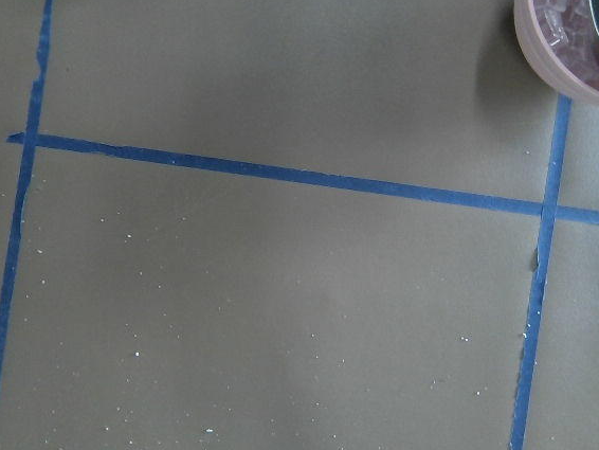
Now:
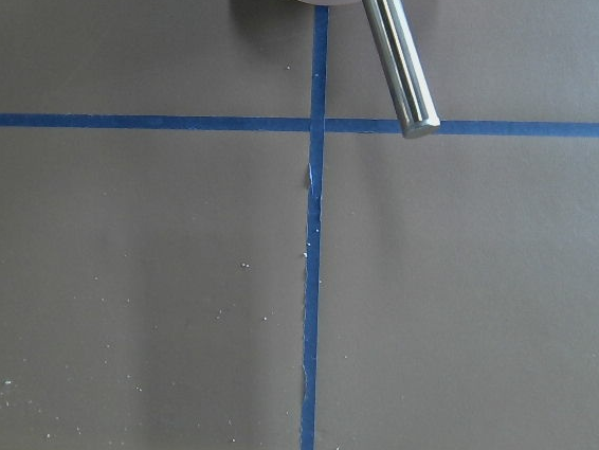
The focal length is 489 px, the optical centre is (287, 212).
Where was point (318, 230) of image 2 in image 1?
[539, 312]
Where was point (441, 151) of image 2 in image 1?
out of view
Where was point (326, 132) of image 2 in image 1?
[557, 219]
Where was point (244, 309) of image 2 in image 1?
[459, 382]
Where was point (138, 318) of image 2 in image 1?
[350, 379]
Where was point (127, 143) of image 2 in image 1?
[359, 206]
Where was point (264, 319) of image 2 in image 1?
[476, 393]
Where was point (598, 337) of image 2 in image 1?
out of view
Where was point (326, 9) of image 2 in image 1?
[569, 101]
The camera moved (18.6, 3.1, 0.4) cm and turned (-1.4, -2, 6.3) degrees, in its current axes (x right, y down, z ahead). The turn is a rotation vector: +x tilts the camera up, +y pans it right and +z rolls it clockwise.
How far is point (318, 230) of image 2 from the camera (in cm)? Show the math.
Match in image 1: (539, 312)
Lens distortion: small
Corrected for the turn = (539, 312) rotated by (1.4, 2, -6.3) degrees = (569, 272)
Disparity in x = 569 - 318 = 251 px
Pixels from centre = 569 - 287 = 282 px
Depth = (focal length * move right - pixels from centre * move ahead) / disparity = (489 * 18.6 - 282 * 0.4) / 251 = (9095.4 - 112.8) / 251 = 8982.6 / 251 = 35.8 cm
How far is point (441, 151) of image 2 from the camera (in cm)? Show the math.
Match in image 1: out of view, so can't triangulate
Estimated depth ≈ 35.1 cm
